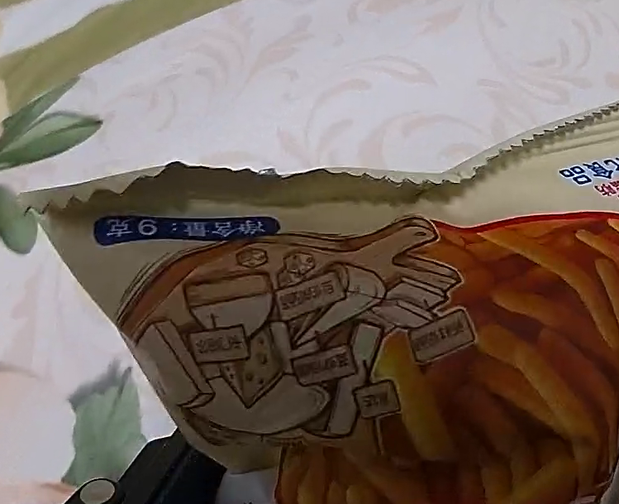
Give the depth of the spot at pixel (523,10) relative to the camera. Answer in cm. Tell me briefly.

Depth: 16.2 cm.

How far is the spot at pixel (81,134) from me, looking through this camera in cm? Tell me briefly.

It's roughly 15.9 cm from the lens.

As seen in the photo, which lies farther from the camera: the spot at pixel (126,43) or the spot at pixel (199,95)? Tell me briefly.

My answer is the spot at pixel (126,43).

